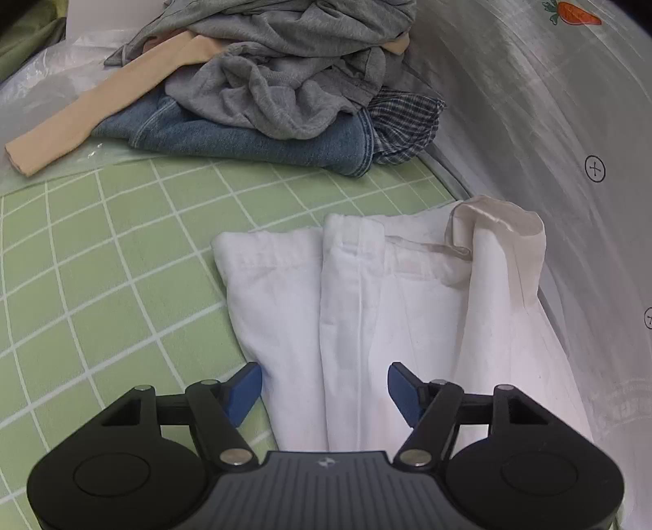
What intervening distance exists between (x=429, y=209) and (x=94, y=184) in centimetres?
30.8

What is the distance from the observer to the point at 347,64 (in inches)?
10.21

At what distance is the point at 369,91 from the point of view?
0.276 meters

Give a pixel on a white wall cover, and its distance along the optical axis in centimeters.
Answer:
[550, 122], 21.0 centimeters

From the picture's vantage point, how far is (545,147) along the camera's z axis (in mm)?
228

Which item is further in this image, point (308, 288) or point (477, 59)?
point (477, 59)

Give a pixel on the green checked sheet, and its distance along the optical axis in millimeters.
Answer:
(101, 252), 150 millimeters

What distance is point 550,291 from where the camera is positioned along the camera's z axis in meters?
0.280

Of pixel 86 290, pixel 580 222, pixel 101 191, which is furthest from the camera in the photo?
pixel 580 222

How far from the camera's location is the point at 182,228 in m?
0.180

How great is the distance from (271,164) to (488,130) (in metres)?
0.253

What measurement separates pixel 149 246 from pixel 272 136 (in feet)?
0.409

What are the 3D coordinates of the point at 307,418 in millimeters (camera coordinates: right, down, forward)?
(-10, 65, 144)

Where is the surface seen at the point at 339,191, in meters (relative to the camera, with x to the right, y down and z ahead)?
(0.011, -0.089, 0.254)

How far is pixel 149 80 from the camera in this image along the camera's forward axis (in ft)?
0.612

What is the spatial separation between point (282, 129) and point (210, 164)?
2.53 inches

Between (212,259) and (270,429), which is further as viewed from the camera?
(212,259)

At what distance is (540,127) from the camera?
0.729 feet

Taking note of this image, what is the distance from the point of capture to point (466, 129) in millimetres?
303
